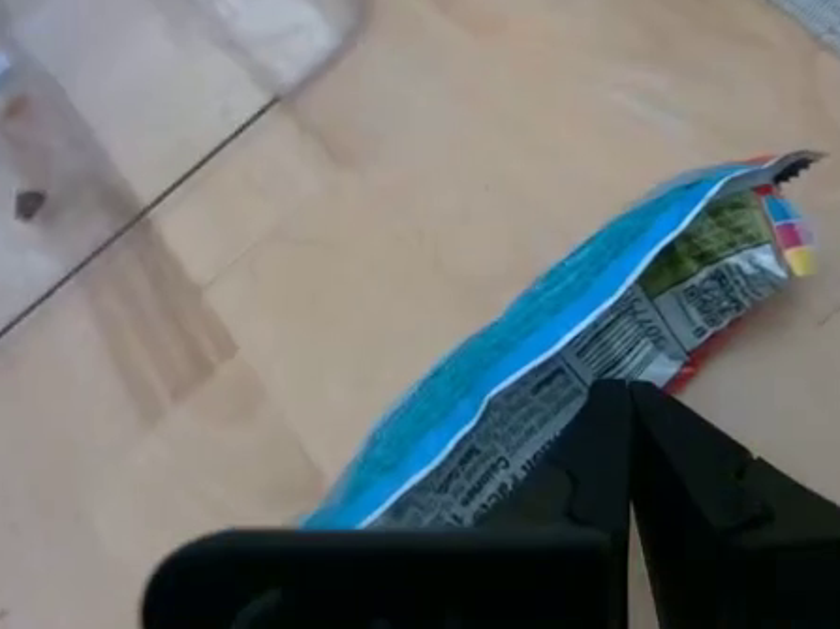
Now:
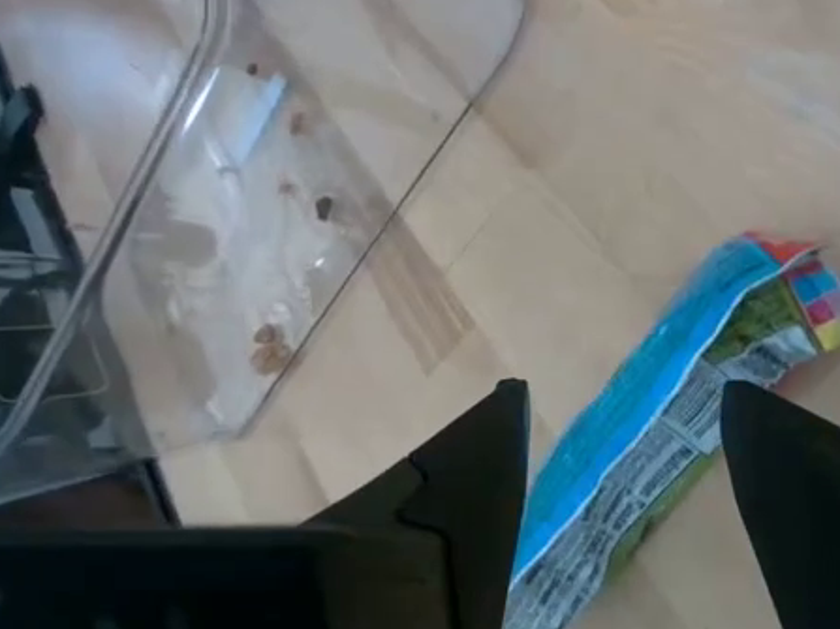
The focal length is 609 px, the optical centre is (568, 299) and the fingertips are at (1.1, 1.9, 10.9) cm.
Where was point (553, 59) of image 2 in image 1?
[386, 65]
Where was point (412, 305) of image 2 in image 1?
[144, 331]
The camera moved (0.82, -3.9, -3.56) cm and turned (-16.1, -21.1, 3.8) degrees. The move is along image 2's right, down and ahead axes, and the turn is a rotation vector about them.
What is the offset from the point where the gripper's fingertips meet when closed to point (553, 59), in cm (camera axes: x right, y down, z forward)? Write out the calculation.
In image 1: (386, 65)
Lens distortion: small
Without the rotation = (386, 65) rotated by (16.1, 21.1, -3.8) degrees = (584, -137)
Shift in y = -137 - 59 = -196 px
Pixels from centre = -137 - 299 = -436 px
Depth = (focal length · move down - pixels from centre · move ahead) / shift = (609 · (-3.9) - (-436) · (-3.56)) / (-196) = (-2375.1 - 1552.16) / (-196) = -3927.26 / (-196) = 20.0 cm
Right of the camera = (x - centre x) · depth / focal length = (553 - 568) · 20.0 / 609 = -0.5 cm
Down from the camera = (y - centre y) · depth / focal length = (59 - 299) · 20.0 / 609 = -7.9 cm
From the fingertips = (right, down, depth) - fingertips = (-0.5, -7.9, 20.0) - (1.1, 1.9, 10.9) = (-1.6, -9.8, 9.1) cm
If I closed now, would that point be between the fingertips? no
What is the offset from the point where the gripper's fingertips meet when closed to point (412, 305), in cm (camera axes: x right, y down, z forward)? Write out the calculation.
In image 1: (144, 331)
Lens distortion: small
Without the rotation = (144, 331) rotated by (16.1, 21.1, -3.8) degrees = (413, 182)
Shift in y = 182 - 305 = -123 px
Pixels from centre = 182 - 299 = -117 px
Depth = (focal length · move down - pixels from centre · move ahead) / shift = (609 · (-3.9) - (-117) · (-3.56)) / (-123) = (-2375.1 - 416.52) / (-123) = -2791.62 / (-123) = 22.7 cm
Right of the camera = (x - centre x) · depth / focal length = (412 - 568) · 22.7 / 609 = -5.8 cm
Down from the camera = (y - centre y) · depth / focal length = (305 - 299) · 22.7 / 609 = 0.2 cm
From the fingertips = (right, down, depth) - fingertips = (-5.8, 0.2, 22.7) - (1.1, 1.9, 10.9) = (-6.9, -1.7, 11.8) cm
If I closed now, would that point be between the fingertips? no
